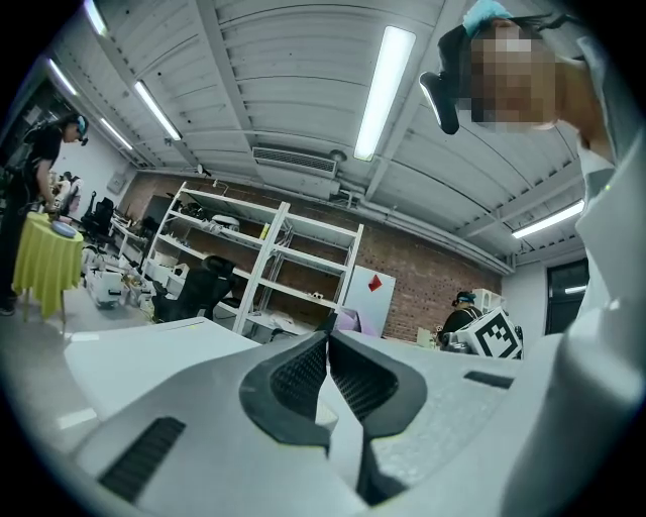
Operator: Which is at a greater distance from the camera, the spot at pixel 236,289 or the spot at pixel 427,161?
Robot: The spot at pixel 236,289
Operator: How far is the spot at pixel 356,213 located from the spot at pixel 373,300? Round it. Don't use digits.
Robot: Five feet
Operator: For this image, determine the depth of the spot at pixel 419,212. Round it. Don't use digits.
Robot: Nine feet
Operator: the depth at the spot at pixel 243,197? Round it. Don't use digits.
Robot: Nine feet
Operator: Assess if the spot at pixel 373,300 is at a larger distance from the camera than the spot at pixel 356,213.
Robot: Nope
